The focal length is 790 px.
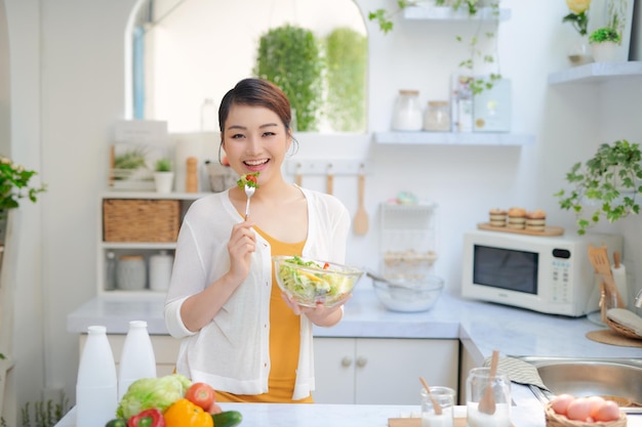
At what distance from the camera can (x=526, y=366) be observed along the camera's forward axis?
2270 mm

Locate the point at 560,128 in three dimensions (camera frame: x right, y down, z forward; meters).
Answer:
(1.05, -0.37, 3.47)

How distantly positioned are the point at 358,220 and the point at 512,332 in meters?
0.96

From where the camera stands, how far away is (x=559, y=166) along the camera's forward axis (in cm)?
349

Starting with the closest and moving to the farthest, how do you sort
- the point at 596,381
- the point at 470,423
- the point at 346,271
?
the point at 470,423 → the point at 346,271 → the point at 596,381

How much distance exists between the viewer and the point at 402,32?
11.3 ft

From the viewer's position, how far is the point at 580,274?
116 inches

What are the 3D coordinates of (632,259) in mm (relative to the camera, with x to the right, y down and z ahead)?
(1175, 174, 2979)

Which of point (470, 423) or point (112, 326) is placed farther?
point (112, 326)

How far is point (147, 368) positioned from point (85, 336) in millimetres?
1426

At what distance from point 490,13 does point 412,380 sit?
1.53m

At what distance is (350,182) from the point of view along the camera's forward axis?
3.52 metres

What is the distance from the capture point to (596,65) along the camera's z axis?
9.41 ft

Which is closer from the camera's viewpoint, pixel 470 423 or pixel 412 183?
pixel 470 423

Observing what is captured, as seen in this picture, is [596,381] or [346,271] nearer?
[346,271]

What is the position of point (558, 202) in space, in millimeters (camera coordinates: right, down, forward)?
(963, -46, 3199)

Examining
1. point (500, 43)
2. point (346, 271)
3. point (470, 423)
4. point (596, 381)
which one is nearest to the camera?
point (470, 423)

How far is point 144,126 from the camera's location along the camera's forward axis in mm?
3430

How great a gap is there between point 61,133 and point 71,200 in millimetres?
295

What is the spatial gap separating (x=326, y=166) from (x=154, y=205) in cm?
77

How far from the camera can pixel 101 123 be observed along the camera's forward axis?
11.4 ft

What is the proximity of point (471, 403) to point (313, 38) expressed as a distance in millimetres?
2340

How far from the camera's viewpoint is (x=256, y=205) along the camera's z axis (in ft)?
6.68
